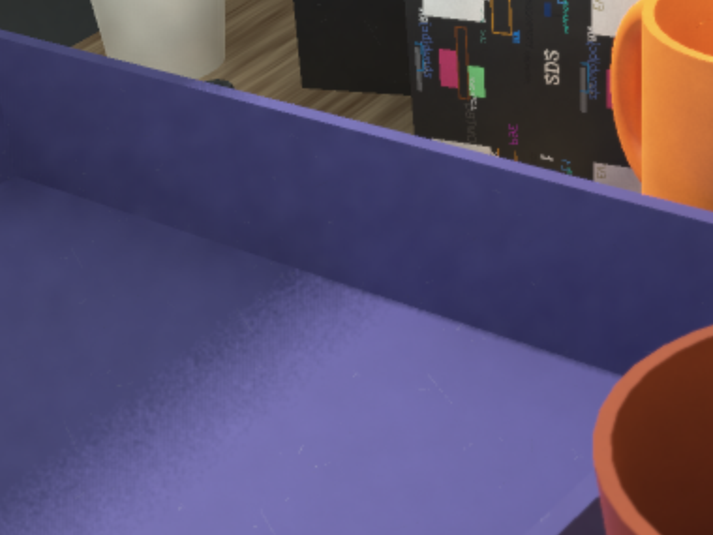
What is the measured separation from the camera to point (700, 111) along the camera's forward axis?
45.5 cm

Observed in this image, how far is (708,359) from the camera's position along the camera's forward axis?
1.085 ft

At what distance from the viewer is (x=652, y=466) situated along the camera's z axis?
326 mm

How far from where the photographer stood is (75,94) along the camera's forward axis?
0.60m

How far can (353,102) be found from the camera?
2.226 ft

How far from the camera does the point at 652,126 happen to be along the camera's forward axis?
47.7 cm

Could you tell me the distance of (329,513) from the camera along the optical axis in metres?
0.45
